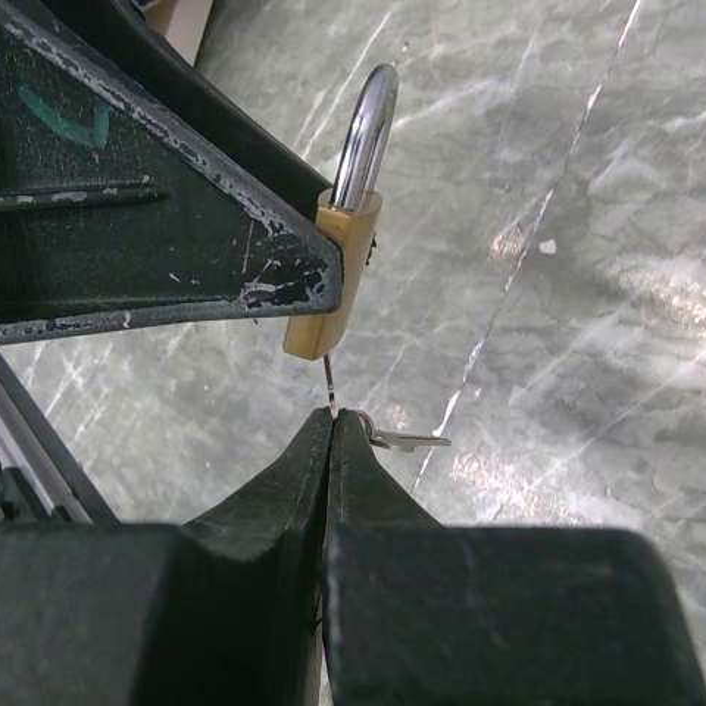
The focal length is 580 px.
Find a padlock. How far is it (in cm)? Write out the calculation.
Position in the image: (350, 206)
Edge pixels: (320, 205), (376, 219)
Apparent size = √((376 - 320)² + (219 - 205)²) = 58 px
True size ≈ 1.2 cm
Depth = focal length · true size / apparent size = 580 · 1.2 / 58 = 12.0 cm
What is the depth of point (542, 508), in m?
0.206
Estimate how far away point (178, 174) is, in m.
0.101
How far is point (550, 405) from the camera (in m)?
0.208
